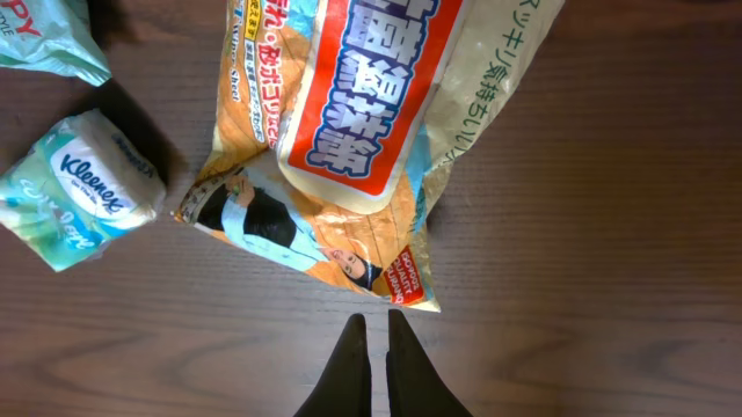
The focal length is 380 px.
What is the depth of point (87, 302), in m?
0.237
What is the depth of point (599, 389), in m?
0.269
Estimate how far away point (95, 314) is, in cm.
24.2
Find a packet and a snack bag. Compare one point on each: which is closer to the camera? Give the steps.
Packet: pixel (84, 187), depth: about 16.1 cm
Snack bag: pixel (369, 82), depth: about 12.9 cm
Depths: 12.9 < 16.1
Closer: snack bag
